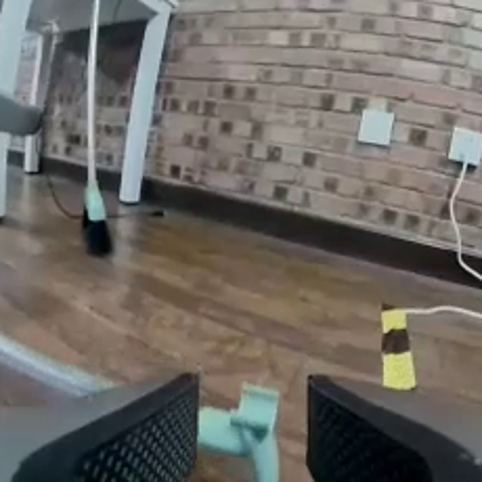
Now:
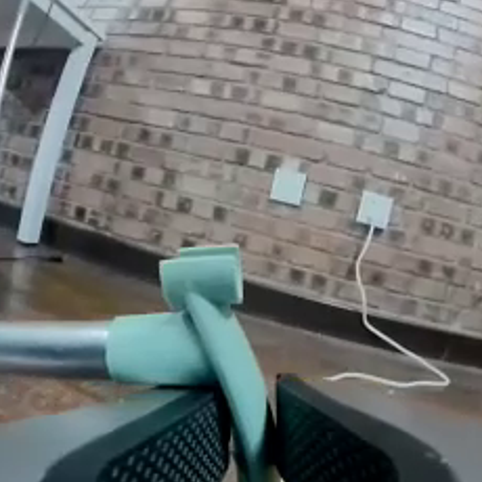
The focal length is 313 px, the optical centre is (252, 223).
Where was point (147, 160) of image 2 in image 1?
[234, 114]
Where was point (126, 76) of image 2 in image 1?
[204, 37]
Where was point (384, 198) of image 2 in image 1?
[476, 133]
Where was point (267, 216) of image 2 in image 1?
[356, 159]
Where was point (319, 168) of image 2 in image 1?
[406, 107]
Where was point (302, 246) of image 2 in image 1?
[394, 186]
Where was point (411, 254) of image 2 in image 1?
out of view
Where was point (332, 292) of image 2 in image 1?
[425, 231]
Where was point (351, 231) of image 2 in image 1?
[443, 169]
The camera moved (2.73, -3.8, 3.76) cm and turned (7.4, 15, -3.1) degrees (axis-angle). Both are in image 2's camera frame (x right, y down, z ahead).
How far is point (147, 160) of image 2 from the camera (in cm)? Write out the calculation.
In image 1: (234, 114)
Lens distortion: small
With the camera's turn undone = (234, 114) rotated by (-7.4, -15, 3.1) degrees = (156, 151)
Disparity in x = 156 − 147 = 9 px, too small to triangulate
Depth by eye ≈ 94.2 cm
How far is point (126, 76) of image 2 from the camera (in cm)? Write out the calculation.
In image 1: (204, 37)
Lens distortion: too large to triangulate
Depth by eye ≈ 95.9 cm
